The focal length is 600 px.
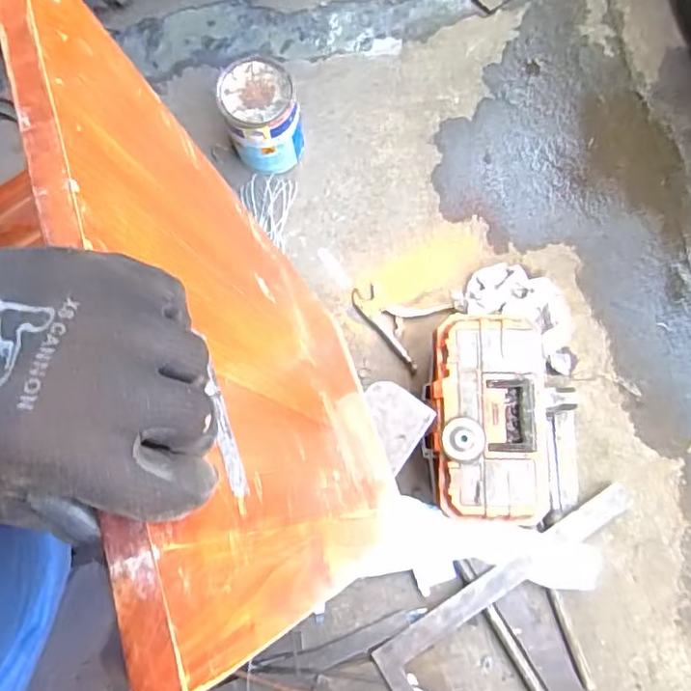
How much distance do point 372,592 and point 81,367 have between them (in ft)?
3.831

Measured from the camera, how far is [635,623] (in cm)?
121.8

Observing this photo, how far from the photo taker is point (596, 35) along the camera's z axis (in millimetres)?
1510

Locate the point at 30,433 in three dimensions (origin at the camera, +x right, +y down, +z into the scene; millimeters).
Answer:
(-99, 28, 188)

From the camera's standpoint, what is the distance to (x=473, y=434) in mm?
1084

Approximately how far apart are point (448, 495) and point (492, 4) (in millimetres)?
1257

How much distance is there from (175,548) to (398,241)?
1.234 m

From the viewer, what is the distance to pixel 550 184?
1429mm

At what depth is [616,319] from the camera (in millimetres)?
1356

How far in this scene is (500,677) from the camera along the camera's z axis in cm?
120.5

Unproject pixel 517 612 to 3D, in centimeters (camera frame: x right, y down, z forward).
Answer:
(34.3, 53.2, 119.7)

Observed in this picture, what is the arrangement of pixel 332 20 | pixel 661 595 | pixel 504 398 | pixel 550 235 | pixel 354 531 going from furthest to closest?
pixel 332 20
pixel 550 235
pixel 661 595
pixel 504 398
pixel 354 531

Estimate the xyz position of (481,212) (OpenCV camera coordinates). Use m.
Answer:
(0.319, -0.312, 1.413)

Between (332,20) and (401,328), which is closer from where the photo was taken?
(401,328)

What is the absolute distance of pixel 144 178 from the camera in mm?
367

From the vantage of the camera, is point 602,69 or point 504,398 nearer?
point 504,398

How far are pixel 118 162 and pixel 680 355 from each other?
52.26 inches

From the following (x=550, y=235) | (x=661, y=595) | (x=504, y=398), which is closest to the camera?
(x=504, y=398)

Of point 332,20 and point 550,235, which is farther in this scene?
point 332,20

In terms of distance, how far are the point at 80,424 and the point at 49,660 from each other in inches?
17.20

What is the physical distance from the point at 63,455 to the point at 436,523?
44.62 inches

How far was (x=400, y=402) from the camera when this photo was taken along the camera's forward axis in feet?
3.487

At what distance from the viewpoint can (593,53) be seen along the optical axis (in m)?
1.505
